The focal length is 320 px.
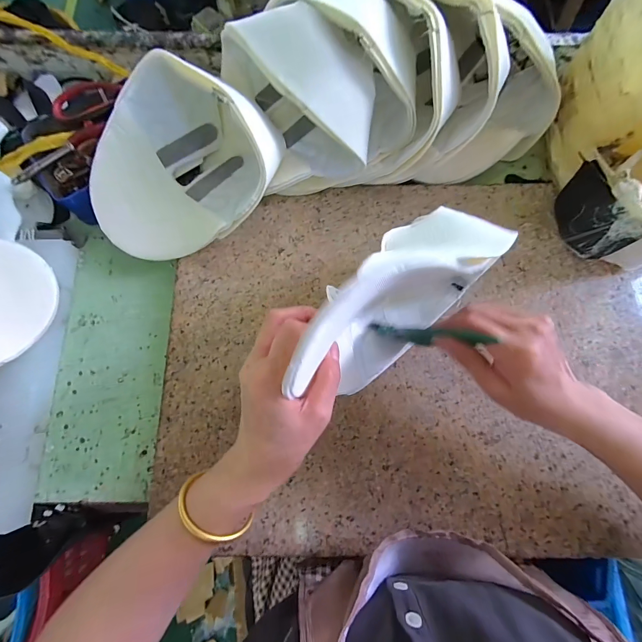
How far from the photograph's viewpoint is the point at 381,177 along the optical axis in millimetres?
368

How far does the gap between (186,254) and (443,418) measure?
32.3cm

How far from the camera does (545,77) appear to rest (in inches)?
14.06

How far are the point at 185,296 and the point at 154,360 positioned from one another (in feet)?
0.265

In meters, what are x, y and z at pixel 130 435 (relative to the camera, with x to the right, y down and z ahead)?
(-0.200, 0.120, 0.340)

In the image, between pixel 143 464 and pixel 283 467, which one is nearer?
pixel 283 467

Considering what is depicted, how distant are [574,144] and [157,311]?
0.502 meters

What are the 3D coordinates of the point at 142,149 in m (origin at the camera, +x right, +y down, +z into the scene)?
(-0.195, -0.187, 0.351)

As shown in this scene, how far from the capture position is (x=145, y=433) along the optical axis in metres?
0.344

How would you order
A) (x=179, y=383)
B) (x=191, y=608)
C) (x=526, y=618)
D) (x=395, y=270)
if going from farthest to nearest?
(x=191, y=608)
(x=179, y=383)
(x=526, y=618)
(x=395, y=270)

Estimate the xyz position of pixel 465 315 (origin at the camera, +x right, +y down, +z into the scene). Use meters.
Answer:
(0.111, -0.004, 0.247)

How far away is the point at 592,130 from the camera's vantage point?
0.335 metres

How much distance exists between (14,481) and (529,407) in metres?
0.460

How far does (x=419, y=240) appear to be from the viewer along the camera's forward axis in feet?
0.914

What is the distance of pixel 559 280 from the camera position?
356 millimetres

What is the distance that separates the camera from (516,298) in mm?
350

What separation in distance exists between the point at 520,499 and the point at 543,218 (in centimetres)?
30.2

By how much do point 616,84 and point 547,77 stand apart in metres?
0.075

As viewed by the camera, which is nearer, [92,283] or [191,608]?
[92,283]

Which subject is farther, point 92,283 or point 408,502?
point 92,283

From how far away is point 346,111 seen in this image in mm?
320

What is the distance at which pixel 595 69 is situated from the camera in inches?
13.31

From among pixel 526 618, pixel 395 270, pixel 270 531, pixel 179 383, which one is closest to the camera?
pixel 395 270
